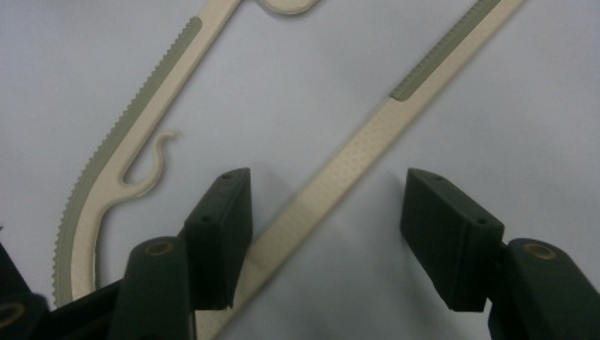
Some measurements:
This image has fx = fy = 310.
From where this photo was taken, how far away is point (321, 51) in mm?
115
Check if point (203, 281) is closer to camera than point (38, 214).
Yep.
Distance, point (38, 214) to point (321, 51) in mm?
116
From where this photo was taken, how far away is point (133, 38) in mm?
117
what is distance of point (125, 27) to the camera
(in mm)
118
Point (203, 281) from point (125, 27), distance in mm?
105
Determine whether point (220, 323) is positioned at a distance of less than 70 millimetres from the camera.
Nope.
